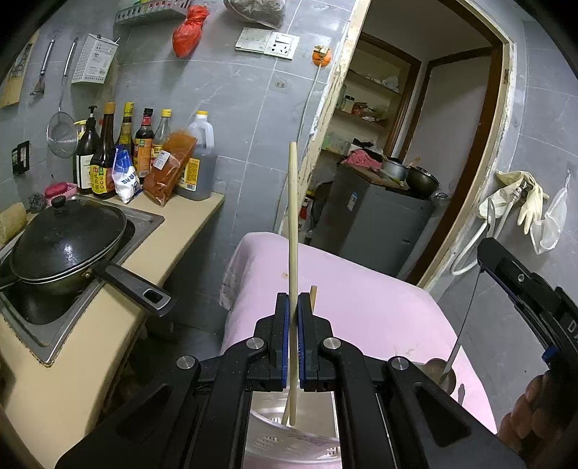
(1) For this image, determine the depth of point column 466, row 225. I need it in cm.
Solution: 72.9 cm.
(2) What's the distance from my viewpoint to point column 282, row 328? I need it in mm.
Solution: 88 mm.
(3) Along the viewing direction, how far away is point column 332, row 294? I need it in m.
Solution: 0.405 m.
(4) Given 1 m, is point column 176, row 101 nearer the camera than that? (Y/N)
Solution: Y.
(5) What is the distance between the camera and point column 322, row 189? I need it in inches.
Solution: 65.5 in.
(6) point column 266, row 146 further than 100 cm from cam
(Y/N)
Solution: N.
